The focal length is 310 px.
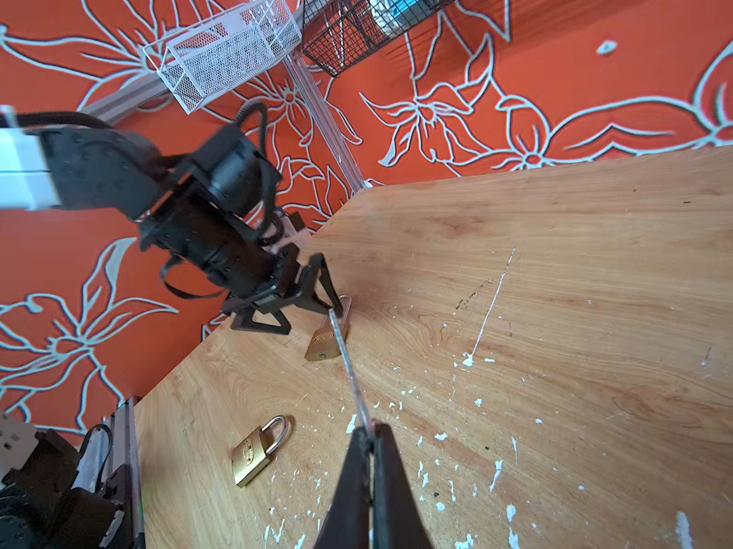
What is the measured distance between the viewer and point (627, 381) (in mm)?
238

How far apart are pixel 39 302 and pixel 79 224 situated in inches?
5.67

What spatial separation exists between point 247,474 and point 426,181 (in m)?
0.60

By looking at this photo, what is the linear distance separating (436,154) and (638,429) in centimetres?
58.2

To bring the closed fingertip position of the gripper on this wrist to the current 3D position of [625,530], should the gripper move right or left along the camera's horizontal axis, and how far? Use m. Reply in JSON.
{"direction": "right", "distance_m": 0.155}

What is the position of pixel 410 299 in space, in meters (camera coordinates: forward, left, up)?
(0.437, -0.062, -0.032)

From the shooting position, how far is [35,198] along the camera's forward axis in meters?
0.23

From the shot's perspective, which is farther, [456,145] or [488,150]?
[456,145]

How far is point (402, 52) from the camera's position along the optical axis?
0.58 m

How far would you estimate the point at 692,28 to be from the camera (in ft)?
1.08

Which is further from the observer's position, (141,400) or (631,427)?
(141,400)

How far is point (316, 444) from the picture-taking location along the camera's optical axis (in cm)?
34.3

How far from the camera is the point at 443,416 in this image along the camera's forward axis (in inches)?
11.54

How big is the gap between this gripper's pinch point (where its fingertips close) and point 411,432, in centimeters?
22.7

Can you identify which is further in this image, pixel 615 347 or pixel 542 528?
pixel 615 347

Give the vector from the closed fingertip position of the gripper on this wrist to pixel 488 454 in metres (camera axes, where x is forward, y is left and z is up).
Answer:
(0.156, -0.098, -0.089)

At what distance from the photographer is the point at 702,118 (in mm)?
368

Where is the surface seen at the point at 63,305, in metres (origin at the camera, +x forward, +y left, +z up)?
(0.582, 0.560, -0.053)

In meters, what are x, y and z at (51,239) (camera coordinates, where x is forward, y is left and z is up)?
(0.559, 0.562, 0.059)

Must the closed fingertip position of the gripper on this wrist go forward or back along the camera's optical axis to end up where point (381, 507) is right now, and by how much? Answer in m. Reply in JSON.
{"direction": "back", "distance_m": 0.029}

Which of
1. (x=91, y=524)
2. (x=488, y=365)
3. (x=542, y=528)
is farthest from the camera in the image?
(x=91, y=524)

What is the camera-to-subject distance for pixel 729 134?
36.2cm

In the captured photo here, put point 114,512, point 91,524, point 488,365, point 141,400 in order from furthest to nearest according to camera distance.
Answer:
point 141,400 > point 114,512 > point 91,524 > point 488,365

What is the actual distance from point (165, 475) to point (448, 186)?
64.3cm

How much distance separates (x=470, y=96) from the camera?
1.785ft

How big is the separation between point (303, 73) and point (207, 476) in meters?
0.81

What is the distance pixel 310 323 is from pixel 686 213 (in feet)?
1.62
